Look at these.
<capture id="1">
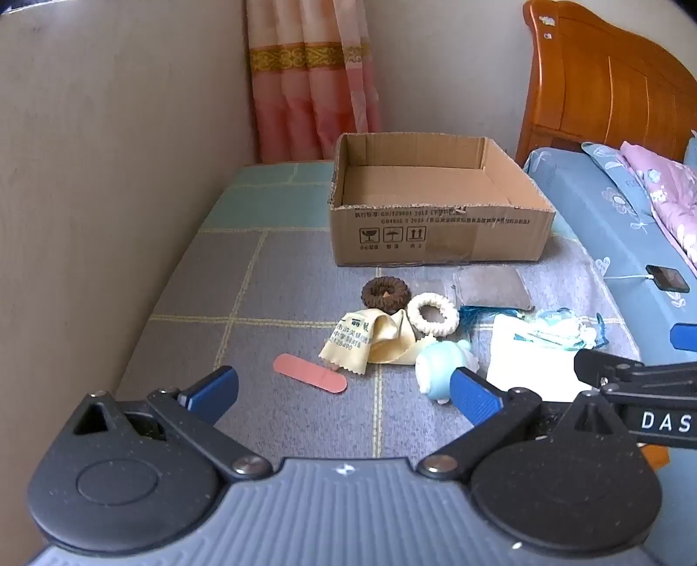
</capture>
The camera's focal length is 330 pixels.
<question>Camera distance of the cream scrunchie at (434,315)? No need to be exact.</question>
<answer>I'd say 29cm.</answer>
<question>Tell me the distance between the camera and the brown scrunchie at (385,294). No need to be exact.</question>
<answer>Depth: 32cm.</answer>
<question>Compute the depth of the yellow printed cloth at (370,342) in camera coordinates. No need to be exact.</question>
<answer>Estimated at 26cm.</answer>
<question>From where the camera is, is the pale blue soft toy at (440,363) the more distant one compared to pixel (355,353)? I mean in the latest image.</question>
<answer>No</answer>
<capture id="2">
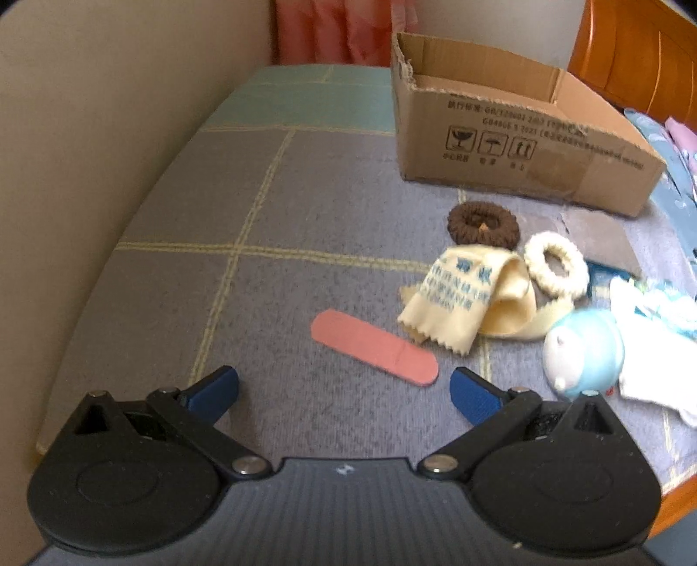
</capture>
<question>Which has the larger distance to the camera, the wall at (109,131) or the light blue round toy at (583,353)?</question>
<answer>The wall is further away.</answer>
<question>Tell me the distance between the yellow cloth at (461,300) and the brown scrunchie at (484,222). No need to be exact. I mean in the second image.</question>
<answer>About 8cm.</answer>
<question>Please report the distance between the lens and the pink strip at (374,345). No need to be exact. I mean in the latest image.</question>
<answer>Its depth is about 16cm.</answer>
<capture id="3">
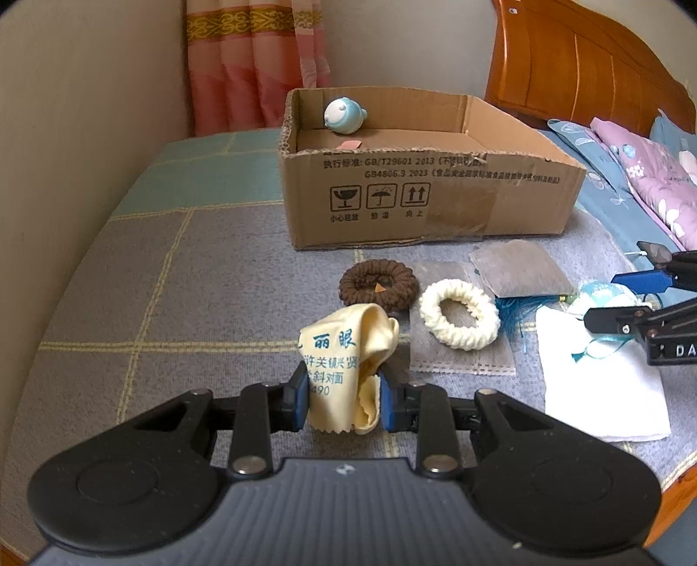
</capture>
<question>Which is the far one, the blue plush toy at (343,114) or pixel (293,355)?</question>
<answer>I think the blue plush toy at (343,114).</answer>
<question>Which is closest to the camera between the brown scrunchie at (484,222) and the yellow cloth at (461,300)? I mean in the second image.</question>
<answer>The yellow cloth is in front.</answer>
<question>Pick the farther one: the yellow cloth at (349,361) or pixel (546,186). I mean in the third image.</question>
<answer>Pixel (546,186) sits farther back.</answer>
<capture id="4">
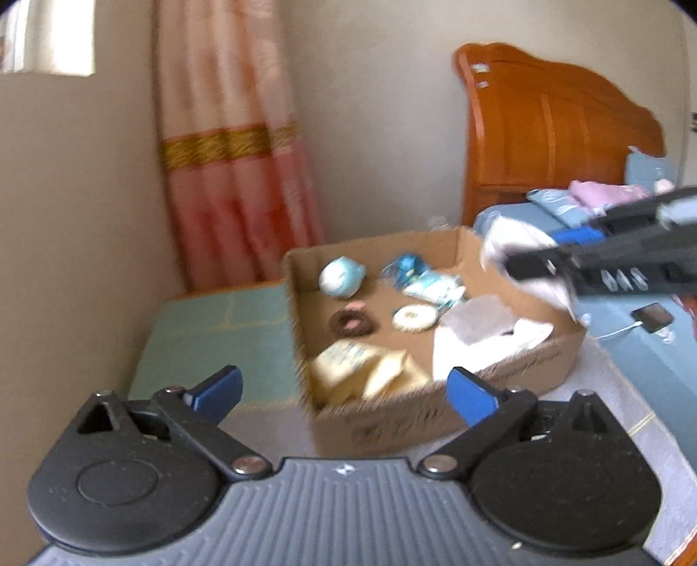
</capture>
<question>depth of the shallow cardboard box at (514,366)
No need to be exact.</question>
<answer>The camera is 22cm from the shallow cardboard box at (514,366).</answer>
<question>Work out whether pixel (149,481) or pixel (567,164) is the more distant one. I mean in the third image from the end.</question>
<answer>Pixel (567,164), I'd say.</answer>
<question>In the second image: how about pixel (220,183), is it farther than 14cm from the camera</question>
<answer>Yes</answer>
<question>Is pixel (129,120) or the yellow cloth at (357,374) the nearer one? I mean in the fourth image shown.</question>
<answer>The yellow cloth at (357,374) is closer.</answer>
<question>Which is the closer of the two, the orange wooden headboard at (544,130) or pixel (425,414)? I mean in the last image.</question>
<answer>Pretty sure it's pixel (425,414).</answer>
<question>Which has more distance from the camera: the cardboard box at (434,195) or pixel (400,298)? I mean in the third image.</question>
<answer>It would be the cardboard box at (434,195).</answer>
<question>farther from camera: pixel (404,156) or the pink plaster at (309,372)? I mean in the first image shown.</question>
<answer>Pixel (404,156), by depth.</answer>
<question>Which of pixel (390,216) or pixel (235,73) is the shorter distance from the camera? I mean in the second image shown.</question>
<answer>Pixel (390,216), I think.</answer>
